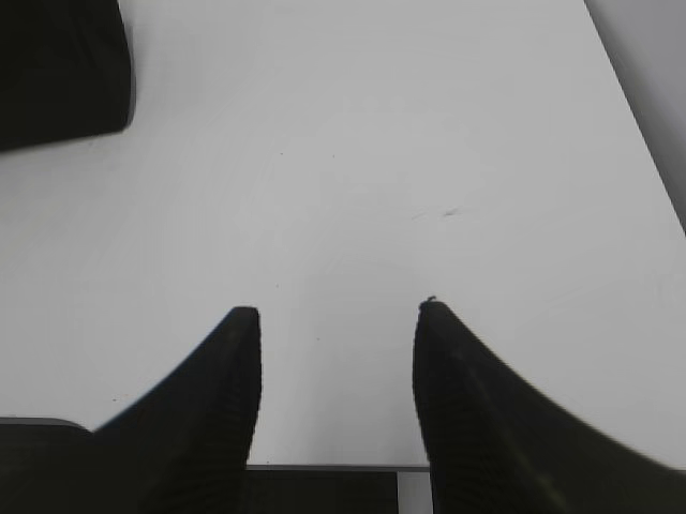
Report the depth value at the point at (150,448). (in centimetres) About 6.7 cm.
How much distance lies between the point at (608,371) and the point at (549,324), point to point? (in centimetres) About 4.5 cm.
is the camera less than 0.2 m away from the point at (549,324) No.
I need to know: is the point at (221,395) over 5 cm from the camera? Yes.
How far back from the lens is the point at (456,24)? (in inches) About 20.9 in.
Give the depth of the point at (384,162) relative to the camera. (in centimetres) About 43.0 cm.
